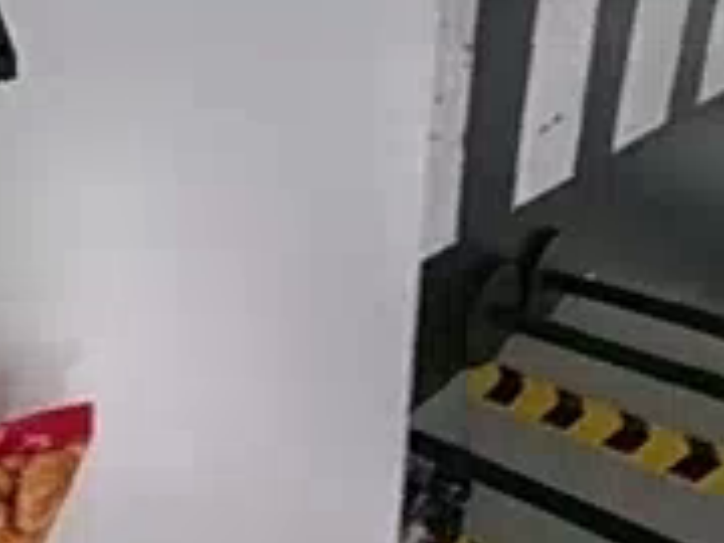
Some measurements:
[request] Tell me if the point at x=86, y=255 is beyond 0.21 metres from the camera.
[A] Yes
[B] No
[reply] [A] Yes
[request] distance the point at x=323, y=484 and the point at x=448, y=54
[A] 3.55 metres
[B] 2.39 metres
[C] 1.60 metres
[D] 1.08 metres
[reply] [C] 1.60 metres
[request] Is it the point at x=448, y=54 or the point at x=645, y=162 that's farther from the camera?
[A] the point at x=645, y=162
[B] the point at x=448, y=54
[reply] [A] the point at x=645, y=162
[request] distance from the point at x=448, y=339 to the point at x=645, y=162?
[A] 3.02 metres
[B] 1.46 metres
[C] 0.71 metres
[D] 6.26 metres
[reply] [B] 1.46 metres
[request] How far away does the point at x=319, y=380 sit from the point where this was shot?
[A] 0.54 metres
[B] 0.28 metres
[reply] [A] 0.54 metres
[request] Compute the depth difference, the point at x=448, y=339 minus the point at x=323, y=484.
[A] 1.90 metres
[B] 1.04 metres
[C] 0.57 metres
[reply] [A] 1.90 metres
